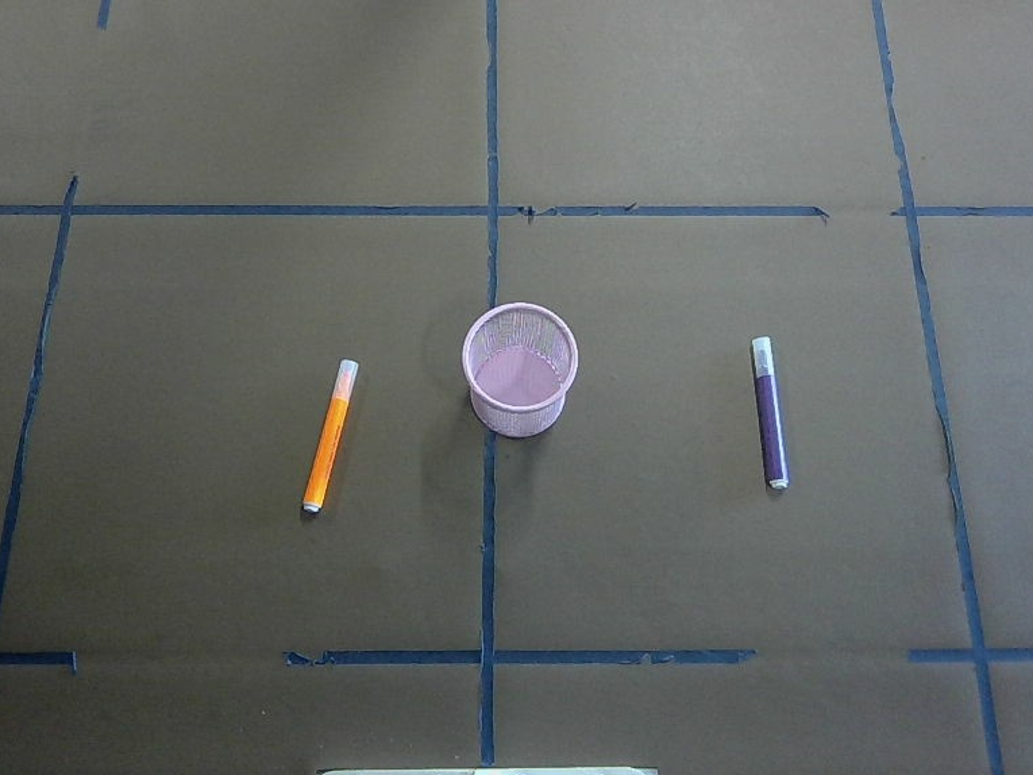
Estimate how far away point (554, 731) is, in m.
0.737
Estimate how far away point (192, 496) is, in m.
0.798
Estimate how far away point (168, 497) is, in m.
0.798
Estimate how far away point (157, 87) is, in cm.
94.2
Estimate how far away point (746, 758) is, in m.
0.732
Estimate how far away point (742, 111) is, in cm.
94.2
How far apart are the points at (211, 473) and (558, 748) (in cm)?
36.4
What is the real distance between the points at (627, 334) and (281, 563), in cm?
35.9
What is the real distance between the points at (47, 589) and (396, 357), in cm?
34.1
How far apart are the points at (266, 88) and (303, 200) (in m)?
0.134
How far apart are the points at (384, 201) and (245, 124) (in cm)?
16.5
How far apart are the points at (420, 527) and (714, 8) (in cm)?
60.6
